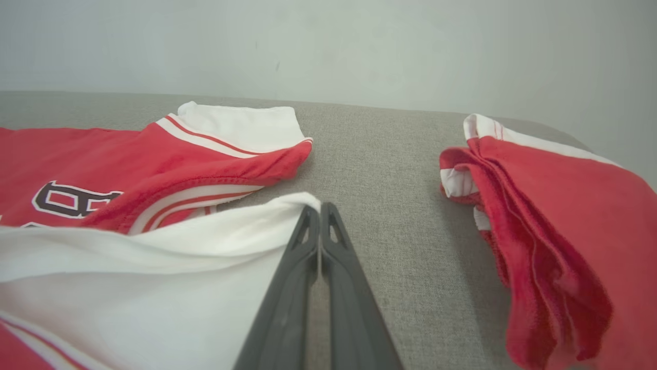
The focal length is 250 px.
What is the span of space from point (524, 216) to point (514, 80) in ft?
1.238

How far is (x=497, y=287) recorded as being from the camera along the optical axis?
0.142 meters

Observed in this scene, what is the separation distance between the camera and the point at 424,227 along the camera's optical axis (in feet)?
0.554

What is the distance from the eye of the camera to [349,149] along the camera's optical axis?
0.232 m

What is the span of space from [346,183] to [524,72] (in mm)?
366

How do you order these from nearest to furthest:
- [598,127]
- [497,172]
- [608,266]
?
1. [608,266]
2. [497,172]
3. [598,127]

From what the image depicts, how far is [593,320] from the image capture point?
8.3 centimetres

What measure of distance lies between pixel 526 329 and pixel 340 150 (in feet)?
0.567

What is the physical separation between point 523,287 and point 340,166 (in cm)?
14.2

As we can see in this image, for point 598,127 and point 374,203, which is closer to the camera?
point 374,203

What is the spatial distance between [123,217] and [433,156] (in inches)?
9.37

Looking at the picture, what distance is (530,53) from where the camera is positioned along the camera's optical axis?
0.349m

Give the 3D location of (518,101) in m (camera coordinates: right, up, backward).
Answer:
(0.305, 0.131, -0.396)

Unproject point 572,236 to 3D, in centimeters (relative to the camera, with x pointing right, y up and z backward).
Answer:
(9.5, -2.1, -9.5)

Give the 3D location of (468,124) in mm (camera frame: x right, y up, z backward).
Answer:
(90, 37, -159)

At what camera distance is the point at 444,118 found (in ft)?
0.987

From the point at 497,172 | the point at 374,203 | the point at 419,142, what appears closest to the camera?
the point at 497,172

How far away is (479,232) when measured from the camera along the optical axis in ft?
0.552

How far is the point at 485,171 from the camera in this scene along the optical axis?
133 millimetres

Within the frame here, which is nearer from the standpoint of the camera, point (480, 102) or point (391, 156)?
point (391, 156)

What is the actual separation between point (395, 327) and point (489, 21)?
1.345 feet

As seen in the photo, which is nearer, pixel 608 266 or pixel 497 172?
pixel 608 266

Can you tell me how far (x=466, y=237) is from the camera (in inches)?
6.47
